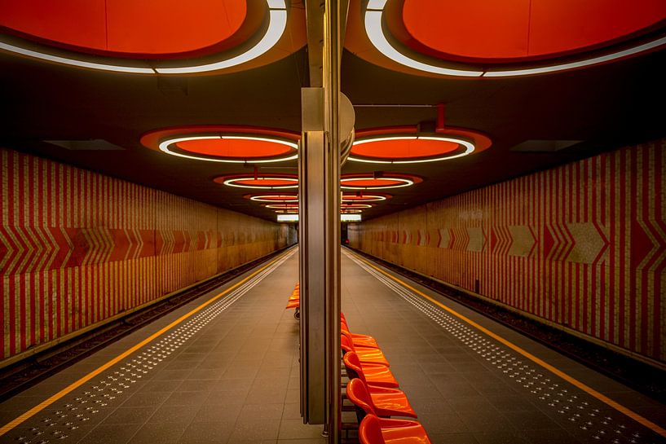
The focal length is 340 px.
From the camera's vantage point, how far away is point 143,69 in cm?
265

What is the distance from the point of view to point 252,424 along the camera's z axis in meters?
3.58

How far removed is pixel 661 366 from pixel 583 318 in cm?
153

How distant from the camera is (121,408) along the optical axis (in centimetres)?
392

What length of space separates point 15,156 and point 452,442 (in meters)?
7.15

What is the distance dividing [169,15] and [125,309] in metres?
8.14

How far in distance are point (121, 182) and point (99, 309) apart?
3.02 metres

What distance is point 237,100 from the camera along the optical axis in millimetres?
3465

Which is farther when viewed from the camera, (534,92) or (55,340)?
(55,340)

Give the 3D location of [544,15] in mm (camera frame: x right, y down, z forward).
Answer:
(1362, -1330, 2217)

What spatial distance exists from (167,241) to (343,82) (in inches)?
380

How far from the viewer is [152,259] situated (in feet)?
32.5

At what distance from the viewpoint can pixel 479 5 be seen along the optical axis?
2.18 meters

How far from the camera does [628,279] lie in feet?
17.7

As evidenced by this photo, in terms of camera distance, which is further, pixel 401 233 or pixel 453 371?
pixel 401 233

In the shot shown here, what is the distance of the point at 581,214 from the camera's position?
248 inches

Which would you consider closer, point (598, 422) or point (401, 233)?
point (598, 422)

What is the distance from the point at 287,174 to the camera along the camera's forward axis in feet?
27.5

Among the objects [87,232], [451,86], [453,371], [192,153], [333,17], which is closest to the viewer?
[333,17]

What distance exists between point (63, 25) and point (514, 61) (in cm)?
311

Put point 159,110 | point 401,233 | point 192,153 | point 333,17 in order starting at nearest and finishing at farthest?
point 333,17 → point 159,110 → point 192,153 → point 401,233

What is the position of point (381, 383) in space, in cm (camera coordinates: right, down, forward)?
(49, 162, 346)

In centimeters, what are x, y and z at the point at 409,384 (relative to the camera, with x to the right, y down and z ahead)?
(100, 212, 447)
